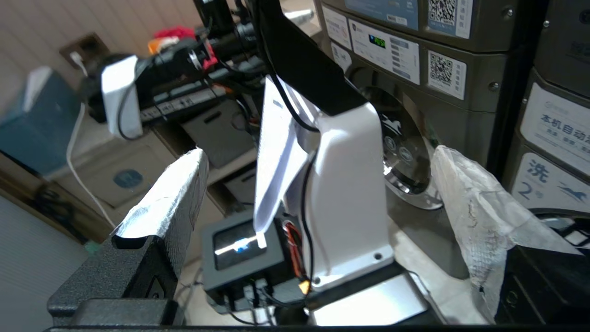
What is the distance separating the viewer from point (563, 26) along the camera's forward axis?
15.33 inches

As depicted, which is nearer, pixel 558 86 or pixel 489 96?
pixel 558 86

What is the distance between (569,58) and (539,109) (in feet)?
0.333

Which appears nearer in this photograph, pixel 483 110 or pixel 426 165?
pixel 483 110

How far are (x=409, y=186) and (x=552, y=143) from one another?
0.617 meters

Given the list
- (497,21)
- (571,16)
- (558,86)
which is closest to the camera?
(571,16)

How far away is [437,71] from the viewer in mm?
653

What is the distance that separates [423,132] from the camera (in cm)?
83.5

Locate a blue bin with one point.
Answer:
(37, 124)

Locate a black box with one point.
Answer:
(244, 254)

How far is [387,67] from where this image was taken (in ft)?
2.635

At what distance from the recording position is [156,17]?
145.2cm

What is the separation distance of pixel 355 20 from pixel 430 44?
0.276m

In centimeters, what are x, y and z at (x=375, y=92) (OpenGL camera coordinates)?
(26.0, 23.8, -97.2)

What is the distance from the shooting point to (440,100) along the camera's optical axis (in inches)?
27.48

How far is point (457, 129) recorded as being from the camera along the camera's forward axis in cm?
70.6

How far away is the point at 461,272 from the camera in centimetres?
114.3

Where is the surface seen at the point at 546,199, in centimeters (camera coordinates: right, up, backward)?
(47.2, -6.4, -55.7)

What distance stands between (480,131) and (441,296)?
0.817 metres
